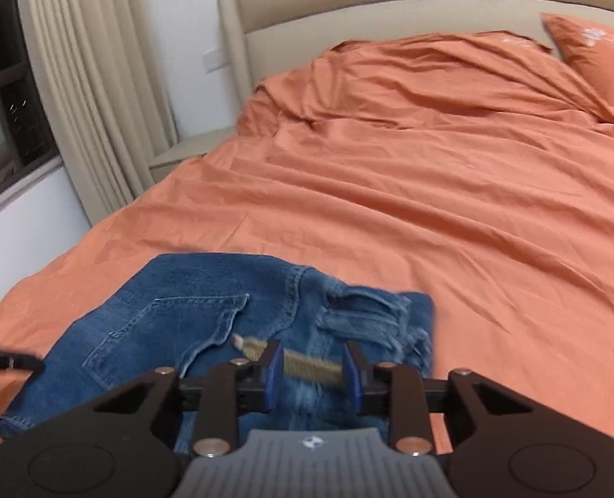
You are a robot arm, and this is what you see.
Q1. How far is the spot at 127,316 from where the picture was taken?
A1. 30.4 centimetres

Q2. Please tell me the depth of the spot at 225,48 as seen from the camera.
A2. 128.3 centimetres

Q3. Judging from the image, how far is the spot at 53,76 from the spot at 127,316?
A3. 116.5 centimetres

